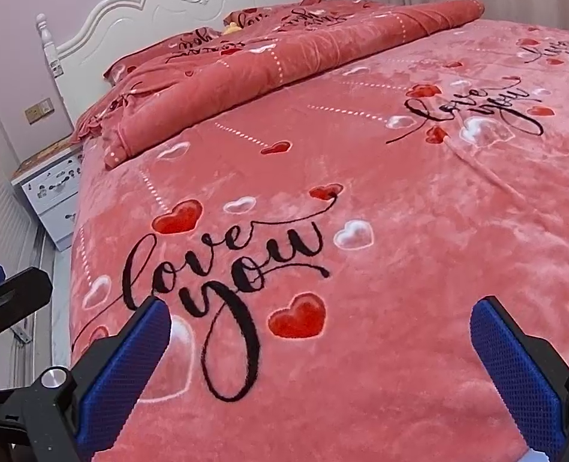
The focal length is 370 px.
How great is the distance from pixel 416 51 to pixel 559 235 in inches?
37.50

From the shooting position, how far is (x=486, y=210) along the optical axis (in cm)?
37.6

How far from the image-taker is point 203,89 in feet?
3.00

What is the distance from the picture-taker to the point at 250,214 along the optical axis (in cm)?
50.9

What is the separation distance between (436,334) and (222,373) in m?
0.18

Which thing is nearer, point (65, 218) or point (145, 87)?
point (145, 87)

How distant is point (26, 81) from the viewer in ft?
5.01

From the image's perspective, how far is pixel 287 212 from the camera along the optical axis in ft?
1.60

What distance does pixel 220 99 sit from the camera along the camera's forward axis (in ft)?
3.09

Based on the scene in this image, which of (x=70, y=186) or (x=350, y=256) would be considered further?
(x=70, y=186)

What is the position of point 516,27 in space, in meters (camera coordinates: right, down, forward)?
(0.901, -0.787, 1.077)

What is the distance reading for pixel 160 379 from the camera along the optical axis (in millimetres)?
312

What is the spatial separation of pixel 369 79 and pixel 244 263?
0.68 metres

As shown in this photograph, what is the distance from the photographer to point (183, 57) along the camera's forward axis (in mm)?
1249

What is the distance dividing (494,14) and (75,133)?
6.966ft

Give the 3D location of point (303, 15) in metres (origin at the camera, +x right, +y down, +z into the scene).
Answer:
(0.069, -0.965, 1.468)

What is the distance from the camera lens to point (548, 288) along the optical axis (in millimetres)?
274

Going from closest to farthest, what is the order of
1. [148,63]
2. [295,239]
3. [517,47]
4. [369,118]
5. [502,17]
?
[295,239], [369,118], [517,47], [148,63], [502,17]

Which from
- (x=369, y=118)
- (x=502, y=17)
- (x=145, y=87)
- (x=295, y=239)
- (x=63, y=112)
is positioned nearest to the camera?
(x=295, y=239)

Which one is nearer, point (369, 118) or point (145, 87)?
point (369, 118)

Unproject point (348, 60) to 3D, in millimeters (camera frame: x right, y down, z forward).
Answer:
(197, -544, 1082)

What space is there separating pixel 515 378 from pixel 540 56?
1.09 m

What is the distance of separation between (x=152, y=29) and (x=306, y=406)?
2060 millimetres
